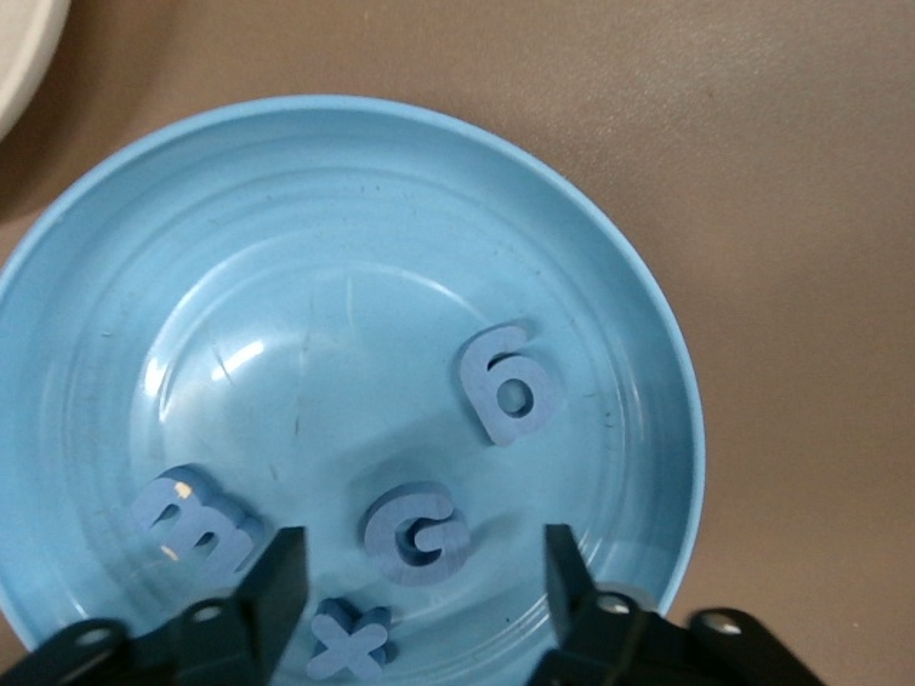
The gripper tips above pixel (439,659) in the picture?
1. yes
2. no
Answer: 1. yes
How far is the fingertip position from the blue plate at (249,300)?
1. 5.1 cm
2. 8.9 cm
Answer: 2. 8.9 cm
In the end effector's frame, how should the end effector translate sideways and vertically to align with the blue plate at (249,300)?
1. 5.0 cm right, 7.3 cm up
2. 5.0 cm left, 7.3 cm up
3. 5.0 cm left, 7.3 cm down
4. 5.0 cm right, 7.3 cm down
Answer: 2. 5.0 cm left, 7.3 cm up
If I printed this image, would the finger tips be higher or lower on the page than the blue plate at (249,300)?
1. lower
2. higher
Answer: 1. lower
